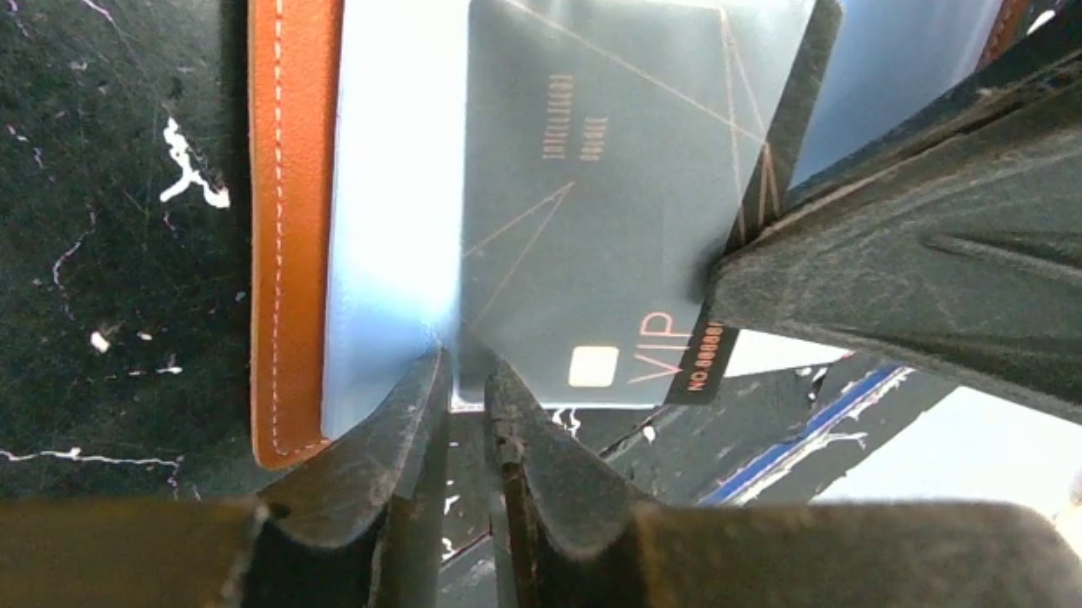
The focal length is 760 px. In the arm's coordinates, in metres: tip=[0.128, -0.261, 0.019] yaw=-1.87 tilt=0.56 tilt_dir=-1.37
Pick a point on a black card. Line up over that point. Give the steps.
Black card: at (626, 100)
Going straight down, the gripper lands at: (443, 344)
Offset right in the image ≈ 0.027 m
Offset up in the image ≈ 0.053 m
Image right, in the arm's axes = (cos(yaw), sin(yaw)) = (cos(-1.87), sin(-1.87)) = (-0.295, -0.956)
Image up, in the arm's axes = (-sin(yaw), cos(yaw)) = (0.956, -0.295)
Move = offset right × image right + offset up × image up = 0.027 × (-0.295, -0.956) + 0.053 × (0.956, -0.295) = (0.043, -0.041) m
Goal = tip + move = (0.128, -0.261) + (0.043, -0.041) = (0.171, -0.302) m
Distance to move = √(0.043² + (-0.041)²) = 0.059 m
Lined up before moving (within 0.02 m)? 0.059 ≥ 0.02, so no
